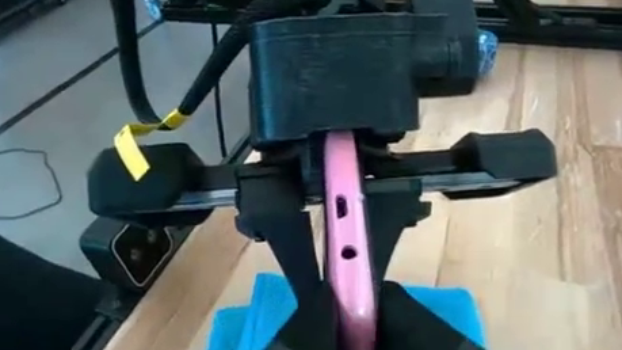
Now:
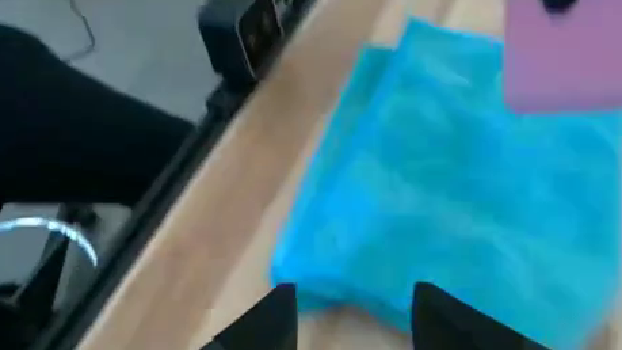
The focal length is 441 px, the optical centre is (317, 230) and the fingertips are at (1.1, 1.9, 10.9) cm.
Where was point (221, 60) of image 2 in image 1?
[105, 271]
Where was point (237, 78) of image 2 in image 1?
[122, 287]
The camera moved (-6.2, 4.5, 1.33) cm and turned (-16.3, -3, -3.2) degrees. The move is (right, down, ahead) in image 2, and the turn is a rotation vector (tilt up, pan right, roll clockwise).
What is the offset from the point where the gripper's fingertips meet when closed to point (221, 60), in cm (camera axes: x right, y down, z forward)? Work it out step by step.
Match in image 1: (105, 271)
Lens distortion: small
With the camera's turn undone = (105, 271) rotated by (16.3, 3, 3.2) degrees = (131, 134)
Parallax in x = 131 - 221 = -90 px
Pixels from centre = 131 - 317 = -186 px
Depth = (focal length * move right - pixels from centre * move ahead) / parallax = (441 * (-6.2) - (-186) * 1.33) / (-90) = (-2734.2 - (-247.38)) / (-90) = -2486.82 / (-90) = 27.6 cm
Right of the camera = (x - centre x) * depth / focal length = (221 - 317) * 27.6 / 441 = -6.0 cm
Down from the camera = (y - centre y) * depth / focal length = (60 - 230) * 27.6 / 441 = -10.6 cm
From the fingertips = (right, down, depth) - fingertips = (-6.0, -10.6, 27.6) - (1.1, 1.9, 10.9) = (-7.1, -12.5, 16.7) cm
Between the fingers? no
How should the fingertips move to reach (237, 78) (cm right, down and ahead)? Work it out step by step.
Match in image 1: (122, 287)
Lens distortion: small
With the camera's turn undone = (122, 287) rotated by (16.3, 3, 3.2) degrees = (148, 151)
Parallax in x = 148 - 237 = -89 px
Pixels from centre = 148 - 317 = -169 px
Depth = (focal length * move right - pixels from centre * move ahead) / parallax = (441 * (-6.2) - (-169) * 1.33) / (-89) = (-2734.2 - (-224.77)) / (-89) = -2509.43 / (-89) = 28.2 cm
Right of the camera = (x - centre x) * depth / focal length = (237 - 317) * 28.2 / 441 = -5.1 cm
Down from the camera = (y - centre y) * depth / focal length = (78 - 230) * 28.2 / 441 = -9.7 cm
From the fingertips = (right, down, depth) - fingertips = (-5.1, -9.7, 28.2) - (1.1, 1.9, 10.9) = (-6.2, -11.6, 17.3) cm
Between the fingers? no
